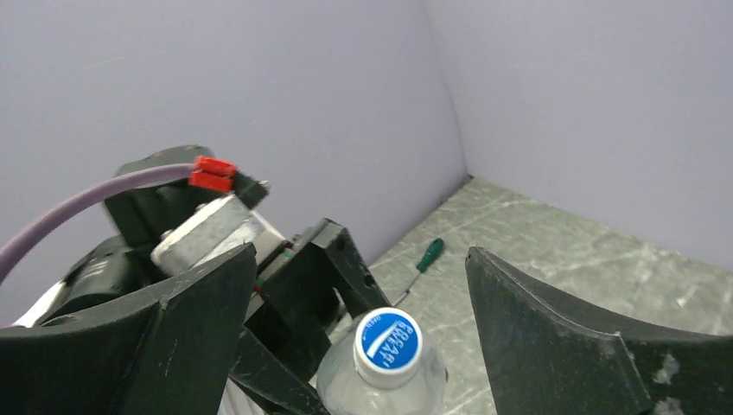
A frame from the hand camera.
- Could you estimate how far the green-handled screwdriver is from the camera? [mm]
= 812
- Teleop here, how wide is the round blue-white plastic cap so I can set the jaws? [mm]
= 28
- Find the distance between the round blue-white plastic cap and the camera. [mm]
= 160
